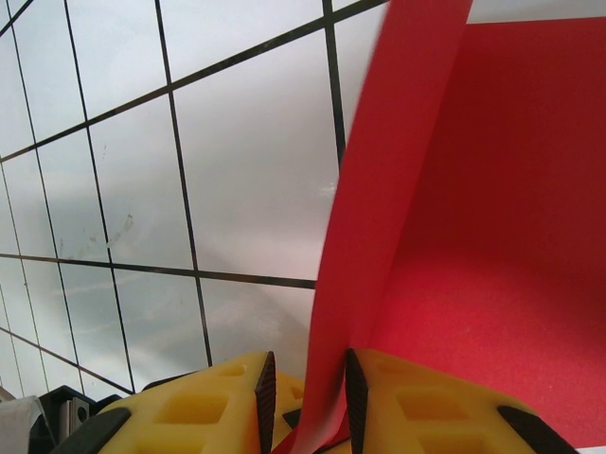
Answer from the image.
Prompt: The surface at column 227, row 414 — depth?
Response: about 6.1 cm

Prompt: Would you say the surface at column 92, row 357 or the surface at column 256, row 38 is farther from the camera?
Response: the surface at column 92, row 357

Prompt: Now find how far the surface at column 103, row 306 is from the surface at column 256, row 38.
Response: about 23.6 cm

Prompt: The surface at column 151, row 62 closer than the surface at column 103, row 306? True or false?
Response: true

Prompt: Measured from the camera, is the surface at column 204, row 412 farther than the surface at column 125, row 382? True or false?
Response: false

